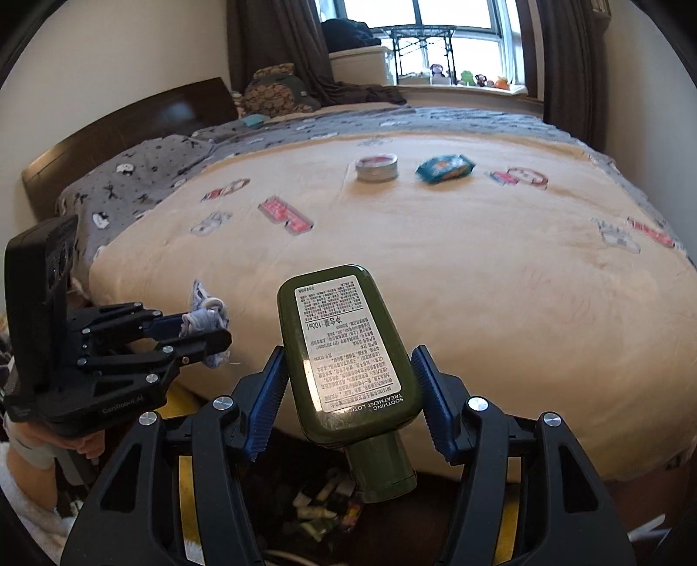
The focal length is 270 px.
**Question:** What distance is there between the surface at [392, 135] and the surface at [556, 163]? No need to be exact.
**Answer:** approximately 0.41 meters

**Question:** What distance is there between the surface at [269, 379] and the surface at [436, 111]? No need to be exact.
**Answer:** approximately 1.23 meters

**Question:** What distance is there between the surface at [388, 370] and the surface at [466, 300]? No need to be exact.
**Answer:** approximately 0.12 meters

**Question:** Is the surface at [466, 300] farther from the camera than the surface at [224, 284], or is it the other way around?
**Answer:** the surface at [224, 284]

